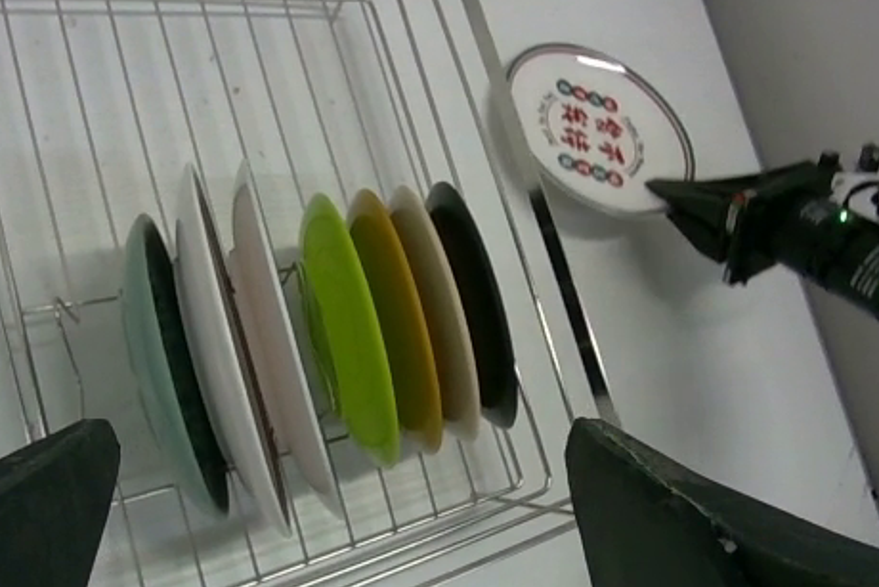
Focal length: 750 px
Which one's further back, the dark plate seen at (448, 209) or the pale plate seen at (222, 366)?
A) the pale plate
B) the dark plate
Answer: B)
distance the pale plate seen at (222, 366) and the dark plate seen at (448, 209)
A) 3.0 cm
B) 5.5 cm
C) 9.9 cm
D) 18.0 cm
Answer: D)
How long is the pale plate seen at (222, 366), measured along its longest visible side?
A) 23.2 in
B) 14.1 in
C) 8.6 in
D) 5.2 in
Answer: D)
